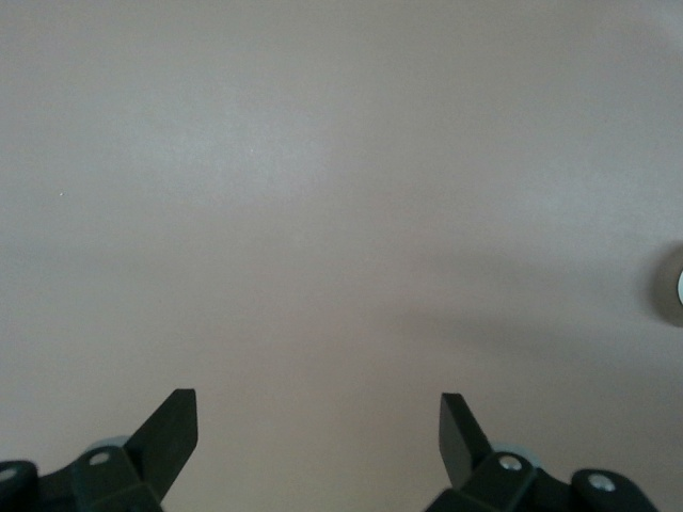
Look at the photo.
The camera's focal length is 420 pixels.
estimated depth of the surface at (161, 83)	56.6 centimetres
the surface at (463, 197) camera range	56.2 centimetres
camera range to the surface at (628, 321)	57.1 centimetres
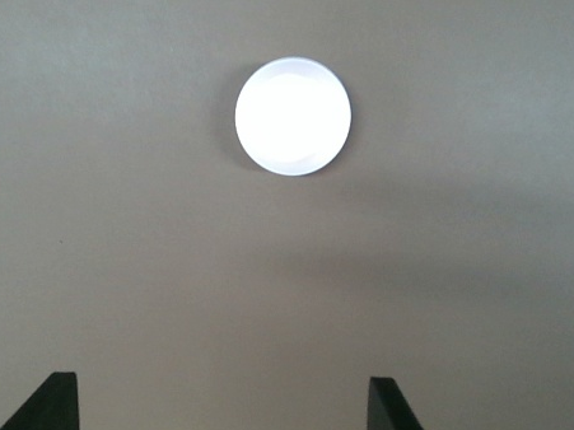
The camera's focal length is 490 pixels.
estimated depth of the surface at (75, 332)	59.6 centimetres
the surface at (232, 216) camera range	57.9 centimetres
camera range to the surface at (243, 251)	58.7 centimetres
